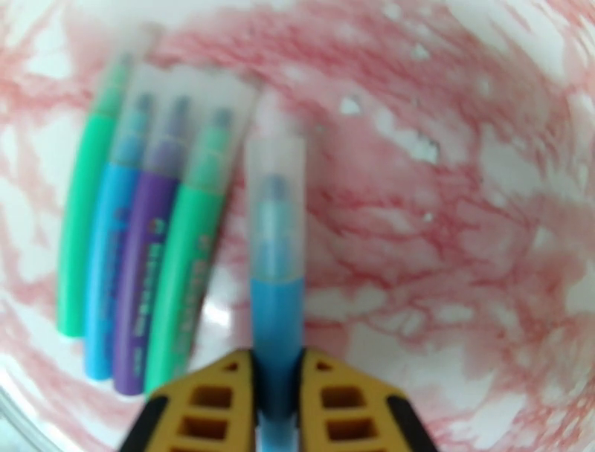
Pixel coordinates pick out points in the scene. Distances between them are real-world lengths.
### What is the Euclidean distance between the spot at pixel x=86, y=293 and the spot at pixel x=159, y=224? No need to be exact. Spell it out.
Four centimetres

### what depth is the spot at pixel x=86, y=293 at
No need to be exact. Spell it out.
Ten centimetres

### What depth does the camera see the spot at pixel x=90, y=76 at? No need to be exact. Spell it out.
Ten centimetres

